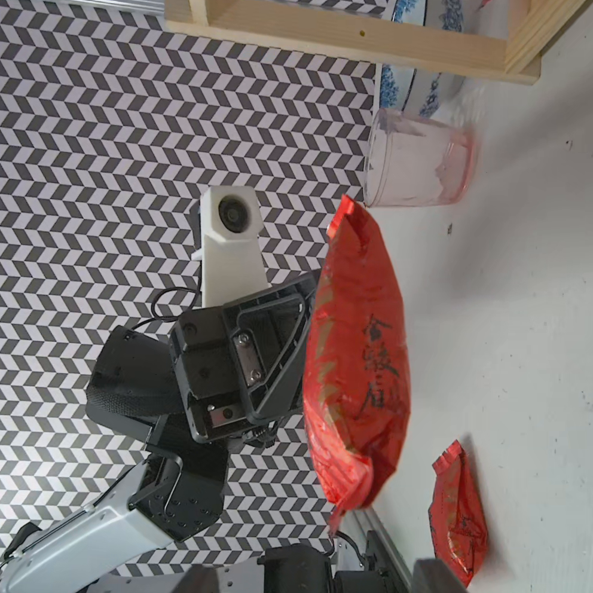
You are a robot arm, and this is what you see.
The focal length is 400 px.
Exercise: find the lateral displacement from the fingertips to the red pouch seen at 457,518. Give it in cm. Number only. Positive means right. +11.3
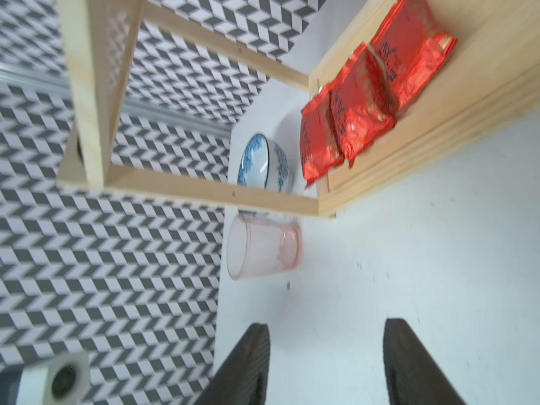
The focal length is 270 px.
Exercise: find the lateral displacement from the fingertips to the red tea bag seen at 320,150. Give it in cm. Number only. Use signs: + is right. +1.2
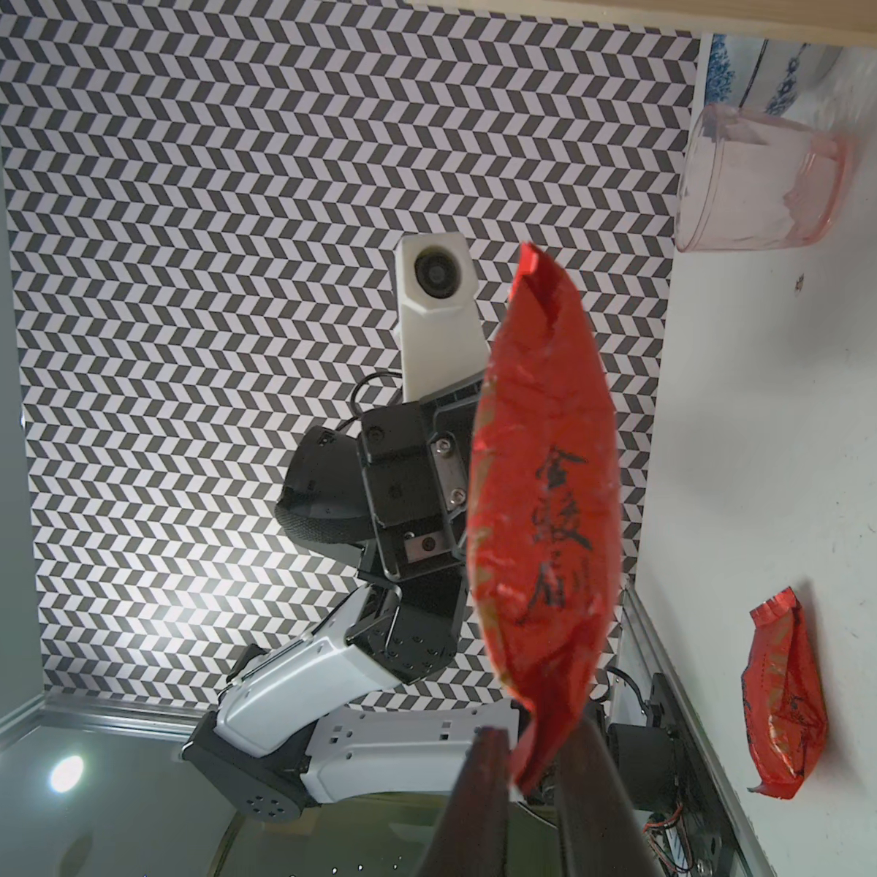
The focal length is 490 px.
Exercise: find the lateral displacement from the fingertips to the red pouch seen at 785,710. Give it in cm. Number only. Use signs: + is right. +13.6
